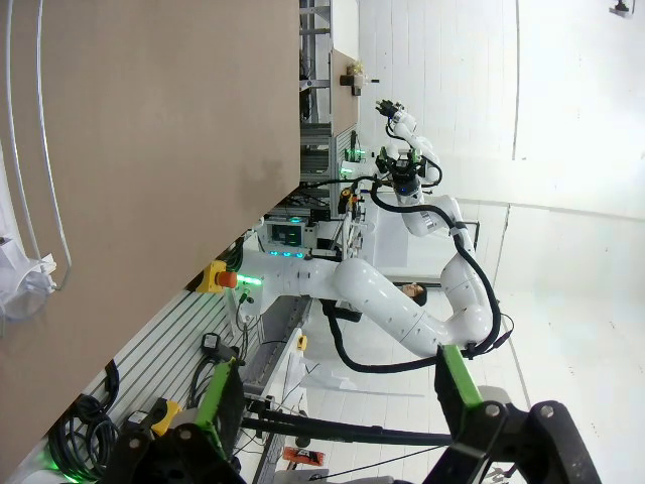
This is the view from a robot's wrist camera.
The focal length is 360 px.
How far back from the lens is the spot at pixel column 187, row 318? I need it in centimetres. 80 centimeters.
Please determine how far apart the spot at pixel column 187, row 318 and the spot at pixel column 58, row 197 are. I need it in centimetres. 56 centimeters.
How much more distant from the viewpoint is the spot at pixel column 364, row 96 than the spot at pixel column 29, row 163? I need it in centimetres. 408 centimeters.
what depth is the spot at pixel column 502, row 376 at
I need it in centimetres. 364 centimeters.
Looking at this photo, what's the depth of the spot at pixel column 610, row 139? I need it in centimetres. 368 centimeters.
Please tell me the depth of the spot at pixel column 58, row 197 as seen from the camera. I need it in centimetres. 28 centimeters.
